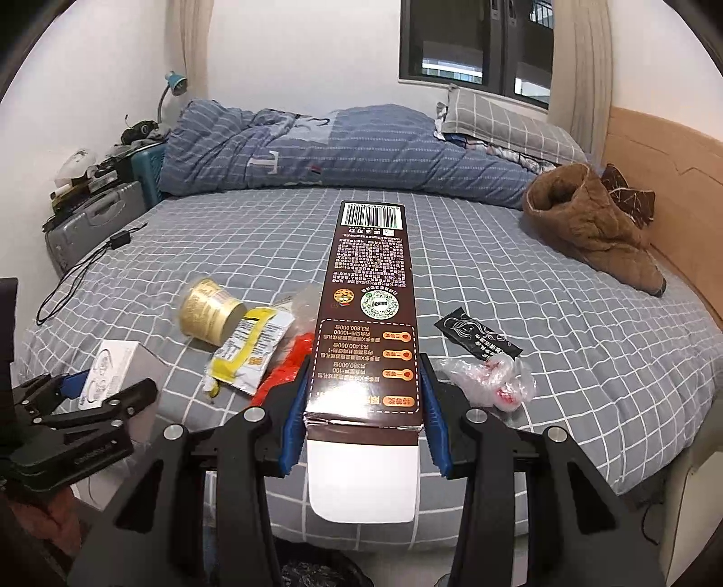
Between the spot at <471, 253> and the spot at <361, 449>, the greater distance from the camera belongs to the spot at <471, 253>.
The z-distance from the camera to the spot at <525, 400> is 240 mm.
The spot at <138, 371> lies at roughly 143 mm from the camera.
